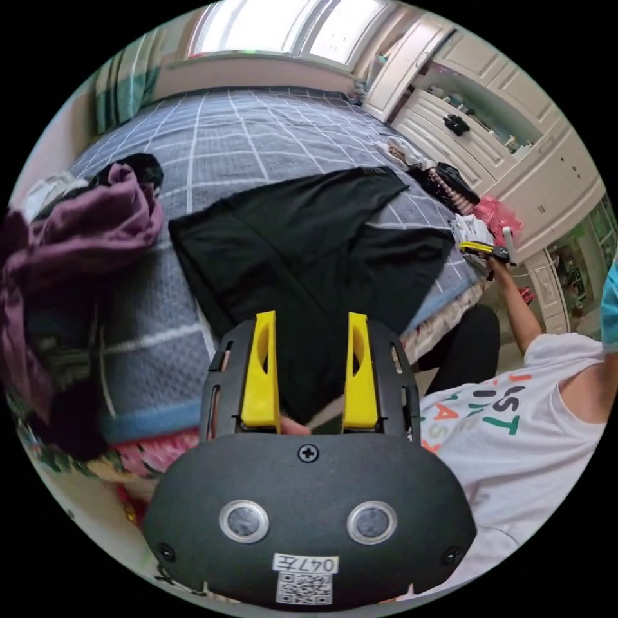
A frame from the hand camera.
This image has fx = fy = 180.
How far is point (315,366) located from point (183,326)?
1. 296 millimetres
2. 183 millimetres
2
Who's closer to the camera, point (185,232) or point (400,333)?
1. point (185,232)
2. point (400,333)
1
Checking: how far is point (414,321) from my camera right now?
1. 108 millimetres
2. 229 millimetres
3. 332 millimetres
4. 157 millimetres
3
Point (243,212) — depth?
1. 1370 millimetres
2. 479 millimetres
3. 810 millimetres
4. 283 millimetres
4
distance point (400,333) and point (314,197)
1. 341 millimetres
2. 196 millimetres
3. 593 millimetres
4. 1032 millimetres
1
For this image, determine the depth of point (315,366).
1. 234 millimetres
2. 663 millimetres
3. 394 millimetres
1
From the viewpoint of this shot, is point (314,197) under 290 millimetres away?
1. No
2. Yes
1
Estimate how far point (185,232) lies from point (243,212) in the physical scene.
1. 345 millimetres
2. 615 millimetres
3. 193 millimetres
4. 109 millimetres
4
